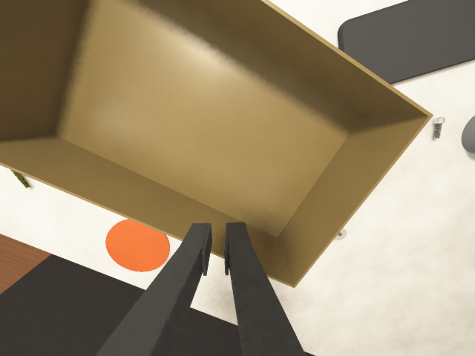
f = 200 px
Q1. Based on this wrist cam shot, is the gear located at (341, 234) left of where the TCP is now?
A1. No.

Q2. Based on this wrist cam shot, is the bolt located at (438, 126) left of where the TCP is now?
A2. No.

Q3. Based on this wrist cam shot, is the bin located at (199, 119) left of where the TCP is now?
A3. Yes.

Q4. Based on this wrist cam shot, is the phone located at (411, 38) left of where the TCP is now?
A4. No.

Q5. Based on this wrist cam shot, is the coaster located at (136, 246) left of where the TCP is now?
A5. Yes.

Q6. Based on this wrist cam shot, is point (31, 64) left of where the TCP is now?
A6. Yes.

